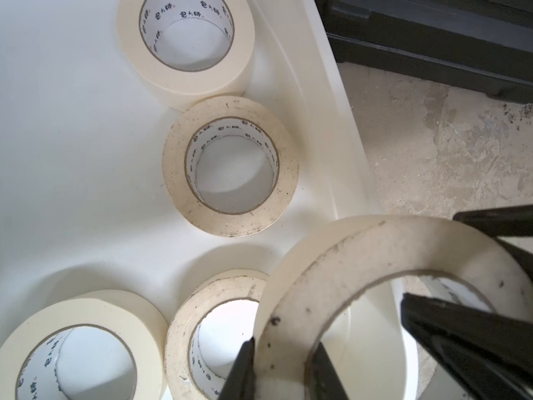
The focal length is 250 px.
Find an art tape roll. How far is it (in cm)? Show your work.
Pixel: (222, 116)
Edge pixels: (200, 102), (260, 230)
Size in the image = √((260 - 200)² + (230 - 102)²) = 141 px
Actual size ≈ 11.6 cm
Distance from the camera = focal length × actual size / size in the image = 250 × 11.6 / 141 = 20.6 cm
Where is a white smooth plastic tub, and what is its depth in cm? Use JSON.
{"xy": [58, 219], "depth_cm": 22.1}
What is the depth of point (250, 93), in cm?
25.7
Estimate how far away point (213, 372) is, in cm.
23.0
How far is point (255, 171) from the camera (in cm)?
25.2
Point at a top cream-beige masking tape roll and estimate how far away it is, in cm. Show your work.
Pixel: (182, 80)
Edge pixels: (126, 55), (252, 55)
Size in the image = 252 - 126 = 126 px
Actual size ≈ 10.6 cm
Distance from the camera = focal length × actual size / size in the image = 250 × 10.6 / 126 = 21.0 cm
